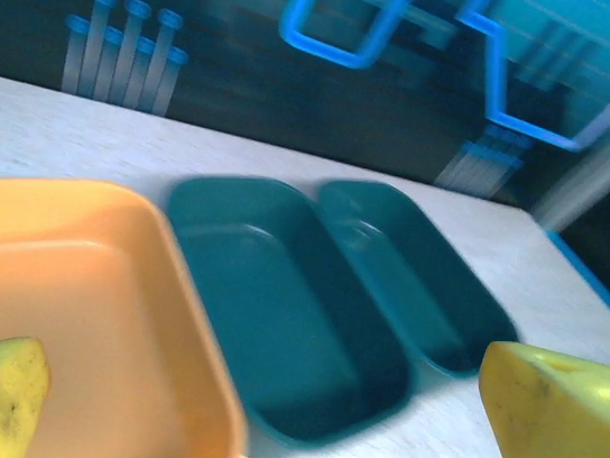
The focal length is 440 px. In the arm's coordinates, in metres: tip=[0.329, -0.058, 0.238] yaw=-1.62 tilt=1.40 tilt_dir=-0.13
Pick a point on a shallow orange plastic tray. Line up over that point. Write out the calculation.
Shallow orange plastic tray: pixel (68, 263)
Where the gripper would land: below the picture
Gap right in the picture ≈ -0.075 m
Gap up in the picture ≈ 0.193 m
Picture right, in the arm's axes = (cos(yaw), sin(yaw)) = (cos(-1.62), sin(-1.62)) = (-0.049, -0.999)
Picture up, in the arm's axes = (-sin(yaw), cos(yaw)) = (0.999, -0.049)
Move = gap right · picture right + gap up · picture up = -0.075 · (-0.049, -0.999) + 0.193 · (0.999, -0.049) = (0.196, 0.065) m
New position = tip + move = (0.329, -0.058) + (0.196, 0.065) = (0.525, 0.007) m
Length of the move = √(0.196² + 0.065²) = 0.206 m
Already lined up (within 0.02 m)? 0.206 ≥ 0.02, so no
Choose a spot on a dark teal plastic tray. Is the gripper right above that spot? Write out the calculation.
Dark teal plastic tray: pixel (317, 362)
Where the gripper would land: below the picture
Gap right in the picture ≈ 0.150 m
Gap up in the picture ≈ 0.165 m
Picture right, in the arm's axes = (cos(yaw), sin(yaw)) = (cos(-1.62), sin(-1.62)) = (-0.049, -0.999)
Picture up, in the arm's axes = (-sin(yaw), cos(yaw)) = (0.999, -0.049)
Move = gap right · picture right + gap up · picture up = 0.150 · (-0.049, -0.999) + 0.165 · (0.999, -0.049) = (0.157, -0.158) m
New position = tip + move = (0.329, -0.058) + (0.157, -0.158) = (0.486, -0.216) m
Length of the move = √(0.157² + (-0.158)²) = 0.223 m
Lined up (within 0.02 m)? 0.223 ≥ 0.02, so no
